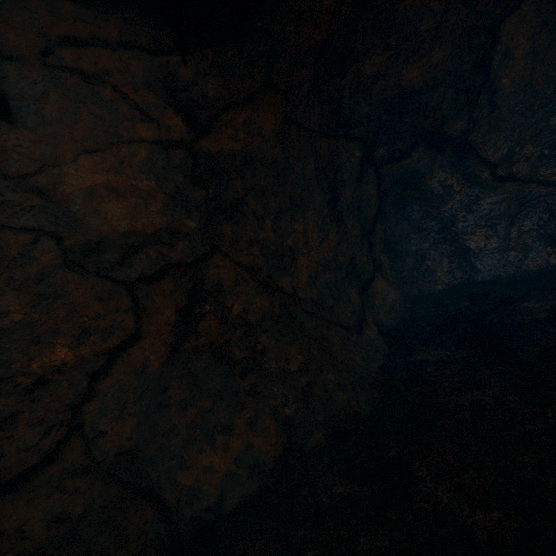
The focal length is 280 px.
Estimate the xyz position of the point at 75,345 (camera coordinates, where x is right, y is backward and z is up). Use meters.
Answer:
(-1.72, -2.36, -0.57)

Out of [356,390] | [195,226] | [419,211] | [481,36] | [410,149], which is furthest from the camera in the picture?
[419,211]

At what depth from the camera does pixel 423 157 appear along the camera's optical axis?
6.01 m

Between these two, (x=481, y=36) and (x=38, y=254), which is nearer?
(x=38, y=254)

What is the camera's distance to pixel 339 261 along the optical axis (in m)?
5.64

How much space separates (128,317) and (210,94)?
9.44 feet

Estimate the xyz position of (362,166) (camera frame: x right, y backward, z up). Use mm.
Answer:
(1839, -6035, 2423)

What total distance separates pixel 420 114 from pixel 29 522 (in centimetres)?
712

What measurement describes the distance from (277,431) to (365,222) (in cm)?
475

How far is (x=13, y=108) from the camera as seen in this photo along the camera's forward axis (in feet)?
8.00

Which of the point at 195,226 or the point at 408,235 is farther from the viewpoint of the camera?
the point at 408,235

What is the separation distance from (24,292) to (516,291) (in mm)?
6939

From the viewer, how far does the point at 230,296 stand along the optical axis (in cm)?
351

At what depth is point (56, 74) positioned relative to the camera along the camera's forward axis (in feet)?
8.44

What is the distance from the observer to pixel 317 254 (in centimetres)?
520

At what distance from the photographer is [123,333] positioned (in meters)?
2.66

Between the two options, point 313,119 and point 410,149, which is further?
point 410,149

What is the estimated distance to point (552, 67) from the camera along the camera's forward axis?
15.0ft

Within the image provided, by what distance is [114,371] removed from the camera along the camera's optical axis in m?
2.55

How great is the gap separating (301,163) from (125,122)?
2812mm

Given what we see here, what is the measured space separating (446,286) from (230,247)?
19.2 feet

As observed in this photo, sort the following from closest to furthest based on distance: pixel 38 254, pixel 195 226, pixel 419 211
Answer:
pixel 38 254 < pixel 195 226 < pixel 419 211

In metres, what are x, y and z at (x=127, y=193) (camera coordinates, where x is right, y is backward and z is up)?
(-1.73, -3.19, 0.97)
